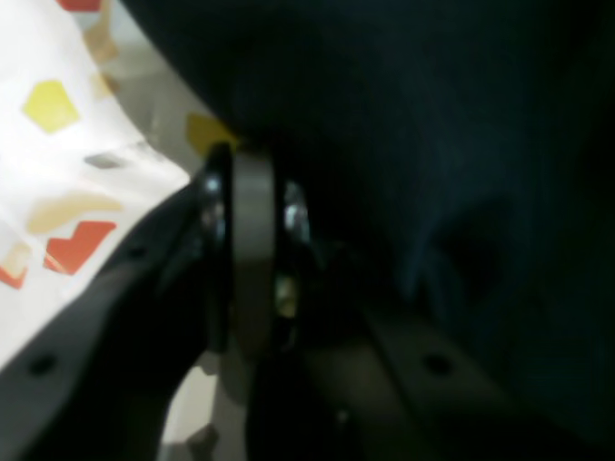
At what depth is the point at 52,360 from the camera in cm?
6.0

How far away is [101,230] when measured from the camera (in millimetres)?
107

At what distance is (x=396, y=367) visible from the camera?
6.6cm

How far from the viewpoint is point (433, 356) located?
69 millimetres

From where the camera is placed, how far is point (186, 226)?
9.3cm

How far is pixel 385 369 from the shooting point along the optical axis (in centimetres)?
6.7

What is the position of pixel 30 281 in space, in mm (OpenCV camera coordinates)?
(-61, 11, 102)

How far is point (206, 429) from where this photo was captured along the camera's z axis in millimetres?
106

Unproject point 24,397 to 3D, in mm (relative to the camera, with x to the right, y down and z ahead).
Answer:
(-33, 19, 55)

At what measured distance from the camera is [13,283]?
0.331 ft

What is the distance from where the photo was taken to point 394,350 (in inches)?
2.73
